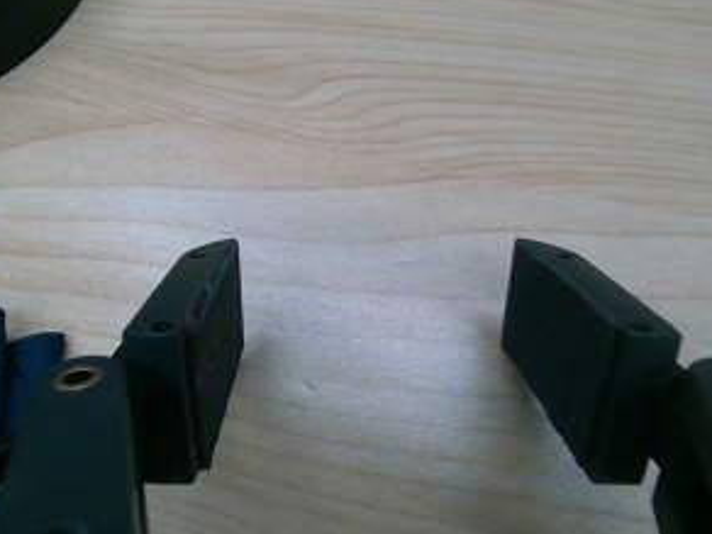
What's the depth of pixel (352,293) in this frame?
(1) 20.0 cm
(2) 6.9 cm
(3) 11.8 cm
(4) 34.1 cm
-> (3) 11.8 cm
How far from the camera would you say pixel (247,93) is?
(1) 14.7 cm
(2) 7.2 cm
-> (1) 14.7 cm
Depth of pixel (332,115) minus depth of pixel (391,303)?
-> 2.6 cm
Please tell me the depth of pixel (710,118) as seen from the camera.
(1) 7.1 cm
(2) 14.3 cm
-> (2) 14.3 cm
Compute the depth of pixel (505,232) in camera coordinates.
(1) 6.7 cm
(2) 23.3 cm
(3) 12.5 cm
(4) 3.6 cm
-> (3) 12.5 cm
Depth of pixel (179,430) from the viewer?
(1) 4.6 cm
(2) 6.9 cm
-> (2) 6.9 cm
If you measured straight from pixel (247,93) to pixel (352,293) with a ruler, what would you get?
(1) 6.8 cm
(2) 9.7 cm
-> (1) 6.8 cm
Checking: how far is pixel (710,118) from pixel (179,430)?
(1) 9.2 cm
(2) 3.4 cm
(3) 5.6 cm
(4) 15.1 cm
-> (4) 15.1 cm
